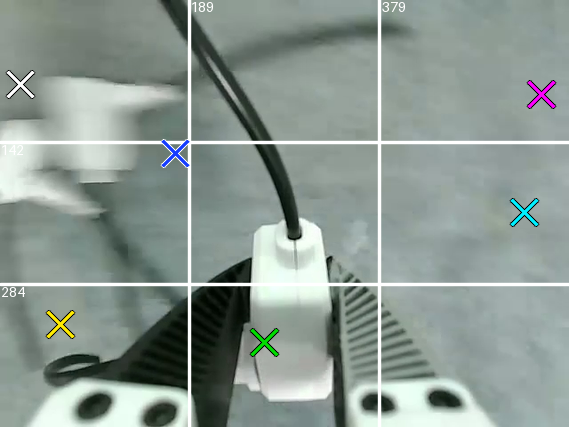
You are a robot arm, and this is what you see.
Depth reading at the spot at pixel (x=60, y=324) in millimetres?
261 mm
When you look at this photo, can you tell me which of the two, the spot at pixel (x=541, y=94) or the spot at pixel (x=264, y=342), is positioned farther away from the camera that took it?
the spot at pixel (x=541, y=94)
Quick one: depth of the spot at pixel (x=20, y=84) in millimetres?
242 mm
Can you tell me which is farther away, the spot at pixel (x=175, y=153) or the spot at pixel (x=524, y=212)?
the spot at pixel (x=175, y=153)
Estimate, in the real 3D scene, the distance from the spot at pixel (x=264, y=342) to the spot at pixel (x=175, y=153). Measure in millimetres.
145 mm
